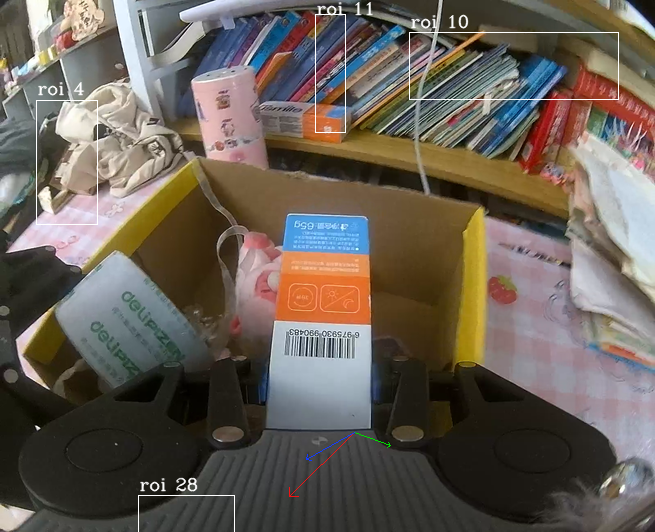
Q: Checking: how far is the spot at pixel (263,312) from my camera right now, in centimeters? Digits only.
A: 18.6
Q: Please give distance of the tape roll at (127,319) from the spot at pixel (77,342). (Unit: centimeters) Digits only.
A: 2.5
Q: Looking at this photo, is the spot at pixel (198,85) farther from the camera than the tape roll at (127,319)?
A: Yes.
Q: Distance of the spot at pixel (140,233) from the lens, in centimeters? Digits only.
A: 20.6
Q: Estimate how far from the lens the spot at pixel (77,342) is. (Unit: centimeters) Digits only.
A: 9.3
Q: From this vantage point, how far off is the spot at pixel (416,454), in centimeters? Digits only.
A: 4.9
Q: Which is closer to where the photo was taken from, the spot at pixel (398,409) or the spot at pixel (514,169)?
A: spot at pixel (398,409)
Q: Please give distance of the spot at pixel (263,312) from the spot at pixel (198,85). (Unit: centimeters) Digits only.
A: 29.7
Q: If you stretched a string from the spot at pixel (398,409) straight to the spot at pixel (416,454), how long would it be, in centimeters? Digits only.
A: 1.8
